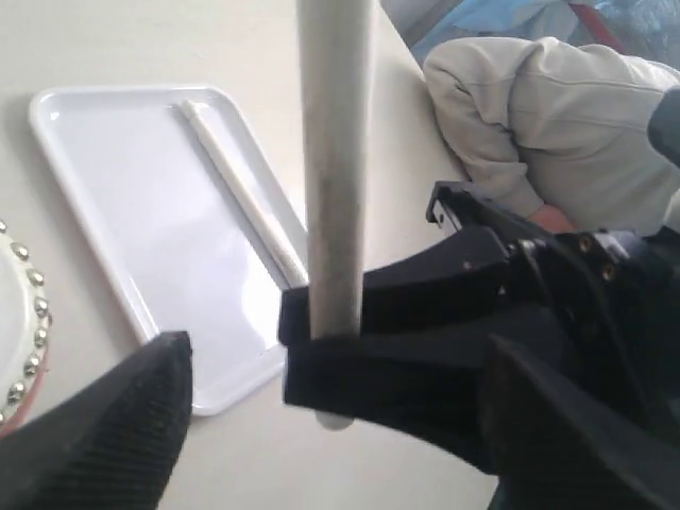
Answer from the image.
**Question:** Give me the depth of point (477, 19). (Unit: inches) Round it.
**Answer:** Close to 49 inches.

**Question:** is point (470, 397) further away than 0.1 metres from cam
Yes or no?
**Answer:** Yes.

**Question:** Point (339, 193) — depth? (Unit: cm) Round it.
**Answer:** That's 11 centimetres.

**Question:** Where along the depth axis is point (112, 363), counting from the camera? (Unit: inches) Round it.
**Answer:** Depth: 13 inches.

